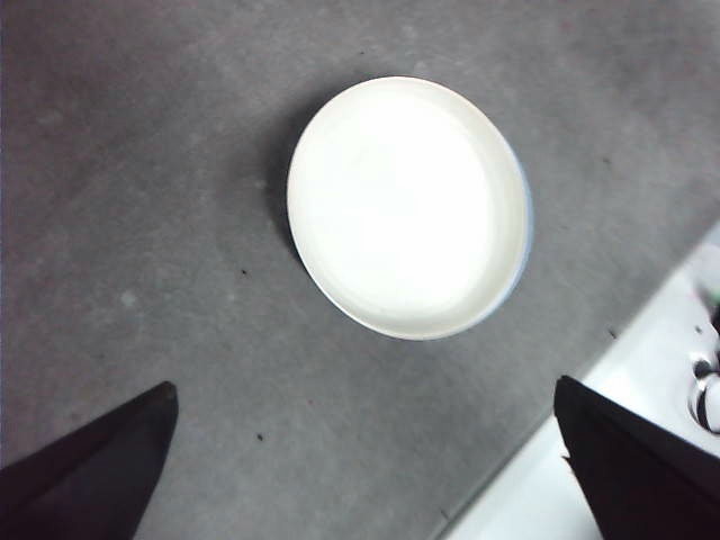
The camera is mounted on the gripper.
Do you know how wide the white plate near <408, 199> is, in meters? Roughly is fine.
0.20 m
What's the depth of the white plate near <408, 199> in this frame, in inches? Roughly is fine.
16 in
